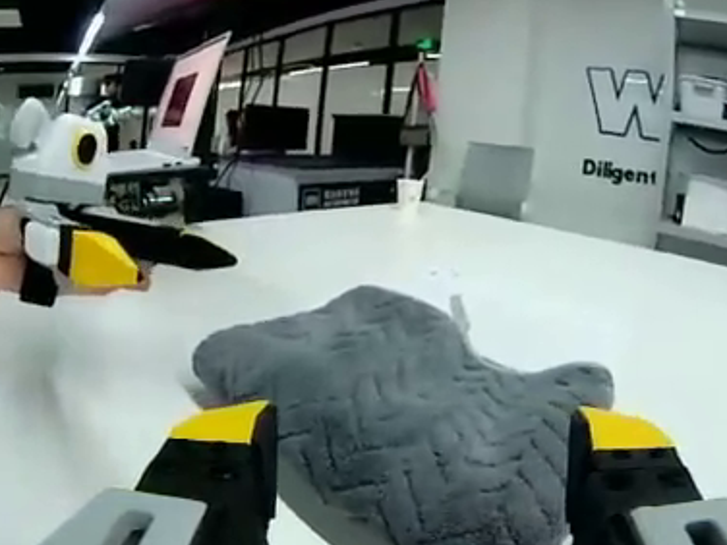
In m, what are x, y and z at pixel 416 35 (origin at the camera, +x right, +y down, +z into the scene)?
(0.485, -2.334, 3.538)

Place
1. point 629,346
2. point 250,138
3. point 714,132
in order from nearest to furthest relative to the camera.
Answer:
point 629,346 < point 714,132 < point 250,138

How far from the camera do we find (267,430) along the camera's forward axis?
0.101 meters

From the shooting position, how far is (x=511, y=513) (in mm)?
133

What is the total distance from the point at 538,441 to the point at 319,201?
2.414 metres

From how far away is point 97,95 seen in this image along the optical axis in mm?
4983

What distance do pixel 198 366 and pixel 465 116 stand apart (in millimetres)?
2710

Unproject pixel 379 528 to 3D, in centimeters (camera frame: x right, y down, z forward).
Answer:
(0.4, 11.1, 15.1)

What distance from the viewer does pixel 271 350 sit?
0.860 feet

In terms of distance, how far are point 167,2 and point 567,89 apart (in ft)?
8.256

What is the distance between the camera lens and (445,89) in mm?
2644

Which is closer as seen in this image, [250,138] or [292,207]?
[292,207]

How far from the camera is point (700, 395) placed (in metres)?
0.265

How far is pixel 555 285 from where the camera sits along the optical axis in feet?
1.836

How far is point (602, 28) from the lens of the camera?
1991 millimetres

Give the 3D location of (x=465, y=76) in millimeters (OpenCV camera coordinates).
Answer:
(683, -1347, 2522)

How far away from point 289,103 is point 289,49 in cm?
76.5

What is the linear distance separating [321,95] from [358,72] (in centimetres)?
62.4

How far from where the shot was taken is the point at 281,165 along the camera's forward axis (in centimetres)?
249.8

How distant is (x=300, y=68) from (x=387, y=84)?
5.031 ft

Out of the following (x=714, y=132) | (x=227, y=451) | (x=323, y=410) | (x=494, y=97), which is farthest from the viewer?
(x=494, y=97)

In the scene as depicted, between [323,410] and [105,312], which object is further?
[105,312]

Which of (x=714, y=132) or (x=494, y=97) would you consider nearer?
(x=714, y=132)
